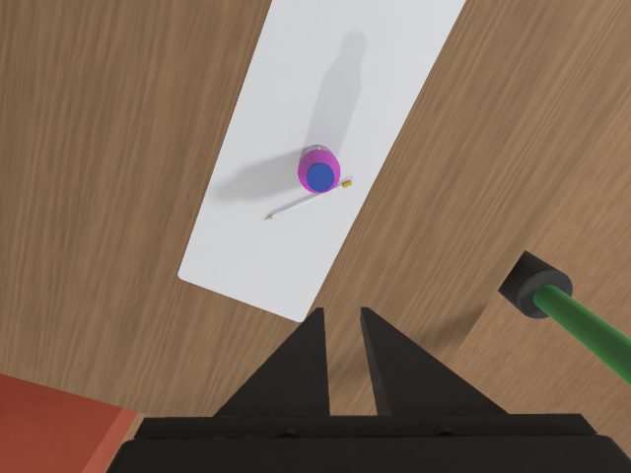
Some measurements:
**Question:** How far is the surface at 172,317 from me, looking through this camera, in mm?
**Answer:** ~558 millimeters

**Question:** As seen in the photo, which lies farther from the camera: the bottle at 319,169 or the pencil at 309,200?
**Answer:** The pencil

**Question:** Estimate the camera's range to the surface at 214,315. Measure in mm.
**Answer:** ~558 millimeters

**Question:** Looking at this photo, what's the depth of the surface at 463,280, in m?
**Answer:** ~0.547 meters

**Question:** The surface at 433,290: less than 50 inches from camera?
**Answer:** Yes

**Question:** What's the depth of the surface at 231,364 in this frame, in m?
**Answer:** ~0.592 meters

